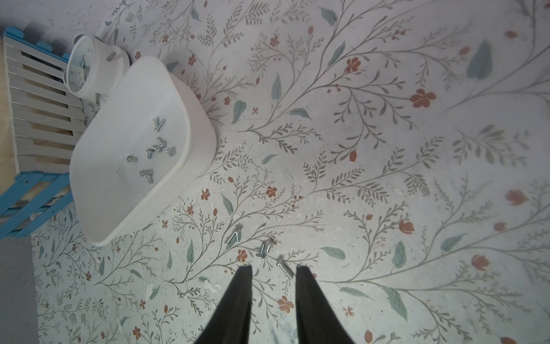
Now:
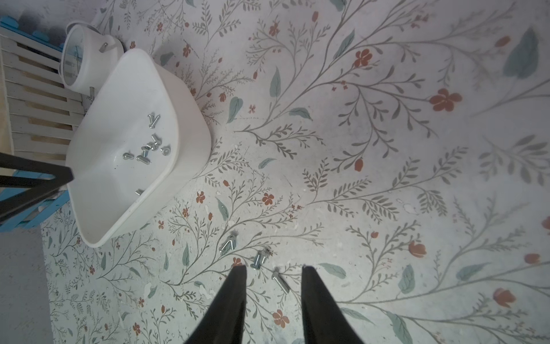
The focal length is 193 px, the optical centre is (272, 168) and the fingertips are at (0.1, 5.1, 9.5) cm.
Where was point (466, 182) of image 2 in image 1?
[443, 166]
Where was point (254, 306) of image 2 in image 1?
[259, 295]
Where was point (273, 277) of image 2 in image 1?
[278, 264]
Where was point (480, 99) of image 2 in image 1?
[450, 96]
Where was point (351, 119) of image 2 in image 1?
[345, 117]
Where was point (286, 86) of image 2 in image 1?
[286, 90]
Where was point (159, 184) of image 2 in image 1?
[169, 180]
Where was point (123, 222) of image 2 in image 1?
[130, 219]
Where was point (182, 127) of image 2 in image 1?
[193, 126]
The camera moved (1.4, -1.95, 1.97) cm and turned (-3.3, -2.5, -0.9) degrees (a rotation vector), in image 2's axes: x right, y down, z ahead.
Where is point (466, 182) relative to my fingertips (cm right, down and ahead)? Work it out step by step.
Same point in image 1: (443, 166)
Lens distortion: small
Corrected for the turn = (443, 166) rotated by (3.3, 2.5, 0.9) degrees = (459, 157)
Disparity in y = 157 − 182 = -25 px
Pixels from centre = 157 − 168 = -11 px
Depth = (focal length × move down − pixels from centre × move ahead) ÷ disparity = (193 × (-1.95) − (-11) × 1.97) ÷ (-25) = (-376.35 − (-21.67)) ÷ (-25) = -354.68 ÷ (-25) = 14.2 cm
Right of the camera = (x − centre x) × depth ÷ focal length = (466 − 272) × 14.2 ÷ 193 = 14.3 cm
Down from the camera = (y − centre y) × depth ÷ focal length = (182 − 168) × 14.2 ÷ 193 = 1.0 cm
Offset = (right, down, depth) − fingertips = (14.3, 1.0, 14.2) − (0.1, 5.1, 9.5) = (14.2, -4.1, 4.7) cm
Would the fingertips close on that exact spot? no
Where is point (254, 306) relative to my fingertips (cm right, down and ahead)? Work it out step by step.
Same point in image 1: (259, 295)
Lens distortion: small
Corrected for the turn = (259, 295) rotated by (3.3, 2.5, 0.9) degrees = (266, 279)
Disparity in y = 279 − 306 = -27 px
Pixels from centre = 279 − 168 = 111 px
Depth = (focal length × move down − pixels from centre × move ahead) ÷ disparity = (193 × (-1.95) − 111 × 1.97) ÷ (-27) = (-376.35 − 218.67) ÷ (-27) = -595.02 ÷ (-27) = 22.0 cm
Right of the camera ≈ -2.1 cm
Down from the camera ≈ 14.8 cm
Offset = (right, down, depth) − fingertips = (-2.1, 14.8, 22.0) − (0.1, 5.1, 9.5) = (-2.2, 9.7, 12.5) cm
Would the fingertips close on that exact spot? no
